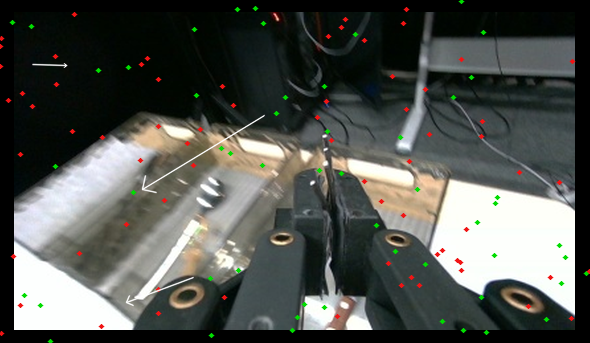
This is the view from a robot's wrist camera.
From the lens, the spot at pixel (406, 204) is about 34.6 cm away.
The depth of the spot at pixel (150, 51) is 117.1 cm.
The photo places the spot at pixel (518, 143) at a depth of 129.0 cm.
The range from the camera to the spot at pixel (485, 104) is 152.4 cm.
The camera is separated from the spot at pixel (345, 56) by 154.5 cm.
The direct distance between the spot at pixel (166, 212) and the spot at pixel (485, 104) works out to 169.3 cm.
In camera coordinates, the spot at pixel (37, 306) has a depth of 35.9 cm.
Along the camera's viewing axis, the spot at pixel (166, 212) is 40.2 cm out.
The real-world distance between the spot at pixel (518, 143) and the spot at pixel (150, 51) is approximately 164.7 cm.
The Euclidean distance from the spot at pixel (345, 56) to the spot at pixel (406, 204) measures 137.3 cm.
